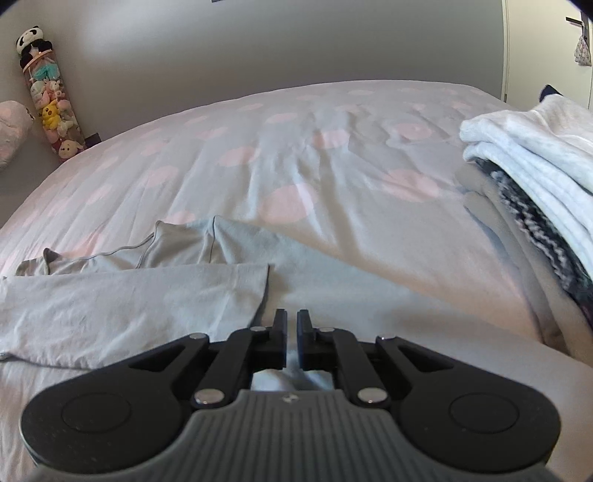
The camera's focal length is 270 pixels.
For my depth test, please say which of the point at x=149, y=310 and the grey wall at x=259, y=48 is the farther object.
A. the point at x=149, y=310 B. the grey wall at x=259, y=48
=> B. the grey wall at x=259, y=48
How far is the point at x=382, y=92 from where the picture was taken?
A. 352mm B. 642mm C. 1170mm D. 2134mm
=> B. 642mm
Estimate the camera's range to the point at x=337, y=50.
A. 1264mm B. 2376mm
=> A. 1264mm
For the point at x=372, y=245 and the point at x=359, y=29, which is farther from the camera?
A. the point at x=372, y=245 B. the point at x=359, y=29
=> B. the point at x=359, y=29
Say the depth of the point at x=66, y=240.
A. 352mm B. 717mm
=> A. 352mm
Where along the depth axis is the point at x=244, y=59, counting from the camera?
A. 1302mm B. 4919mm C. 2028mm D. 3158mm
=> A. 1302mm
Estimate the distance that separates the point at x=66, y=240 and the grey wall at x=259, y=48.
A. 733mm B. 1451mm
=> B. 1451mm
